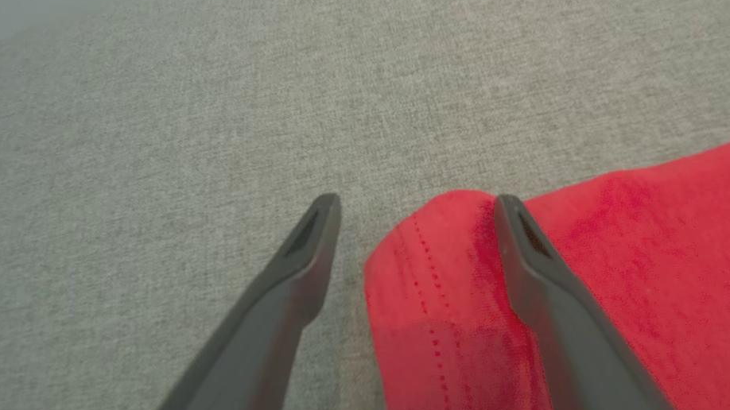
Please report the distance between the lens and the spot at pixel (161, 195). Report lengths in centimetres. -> ~15.0 centimetres.
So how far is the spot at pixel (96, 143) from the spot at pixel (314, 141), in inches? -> ~3.8 inches.
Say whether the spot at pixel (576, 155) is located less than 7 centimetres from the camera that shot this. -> No.
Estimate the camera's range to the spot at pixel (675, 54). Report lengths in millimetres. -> ~121 millimetres.
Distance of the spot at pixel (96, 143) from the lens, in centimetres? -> ~17.0 centimetres.
